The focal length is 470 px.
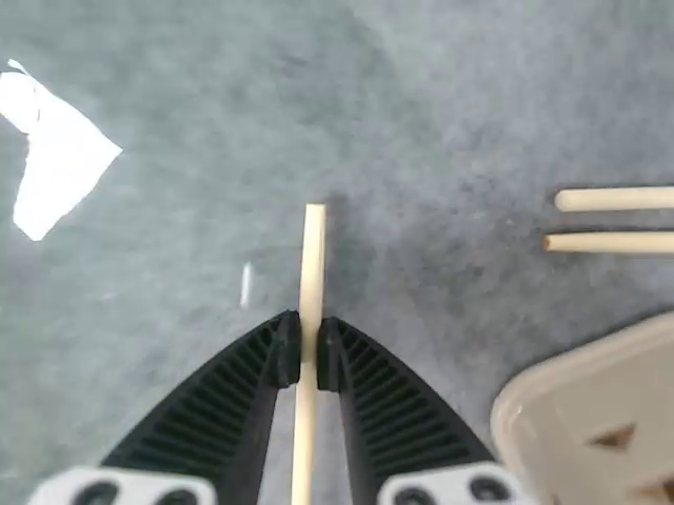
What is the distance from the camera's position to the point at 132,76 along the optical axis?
0.110 meters

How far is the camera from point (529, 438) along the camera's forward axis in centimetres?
13.0

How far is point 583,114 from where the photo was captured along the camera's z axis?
0.116 m

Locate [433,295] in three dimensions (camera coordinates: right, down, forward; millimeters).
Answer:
(24, 12, 130)

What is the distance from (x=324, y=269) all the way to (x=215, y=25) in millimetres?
64

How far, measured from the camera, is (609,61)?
0.113 m

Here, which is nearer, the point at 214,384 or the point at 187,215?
the point at 214,384

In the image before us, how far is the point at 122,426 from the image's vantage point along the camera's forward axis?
14.0cm

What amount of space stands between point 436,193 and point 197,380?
7.2 centimetres

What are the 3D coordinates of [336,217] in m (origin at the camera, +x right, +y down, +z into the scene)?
(-0.003, -0.009, 0.122)

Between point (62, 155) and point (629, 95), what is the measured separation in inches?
5.42

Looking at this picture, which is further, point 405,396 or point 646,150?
point 646,150

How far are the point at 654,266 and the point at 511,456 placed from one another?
6.7 centimetres

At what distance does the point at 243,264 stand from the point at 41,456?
8.8 cm

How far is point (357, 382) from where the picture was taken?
10.3cm

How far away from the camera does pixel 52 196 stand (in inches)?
4.63

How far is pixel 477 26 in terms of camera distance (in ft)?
0.359

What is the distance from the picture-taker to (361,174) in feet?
0.391

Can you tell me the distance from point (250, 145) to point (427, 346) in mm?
73

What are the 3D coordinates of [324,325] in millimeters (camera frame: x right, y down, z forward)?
(-6, 19, 123)

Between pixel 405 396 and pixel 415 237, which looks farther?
pixel 415 237
